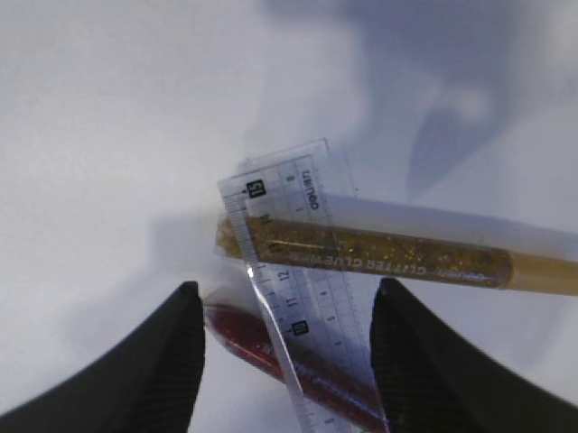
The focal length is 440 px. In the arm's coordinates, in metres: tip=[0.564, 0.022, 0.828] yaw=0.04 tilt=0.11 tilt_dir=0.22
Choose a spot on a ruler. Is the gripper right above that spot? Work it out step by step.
Ruler: pixel (310, 306)
Spot straight below the gripper: (277, 247)
Offset right in the image ~ 0.012 m
Offset up in the image ~ -0.027 m
Image right, in the arm's axes = (cos(yaw), sin(yaw)) = (cos(0.04), sin(0.04)) = (0.999, 0.040)
Image up, in the arm's axes = (-sin(yaw), cos(yaw)) = (-0.040, 0.999)
Move = offset right * image right + offset up * image up = 0.012 * (0.999, 0.040) + (-0.027) * (-0.040, 0.999) = (0.013, -0.026) m
Goal = tip + move = (0.564, 0.022) + (0.013, -0.026) = (0.577, -0.004) m
Distance to move = sqrt(0.013**2 + (-0.026)**2) = 0.029 m
Lined up (within 0.02 m)? 0.029 >= 0.02, so no
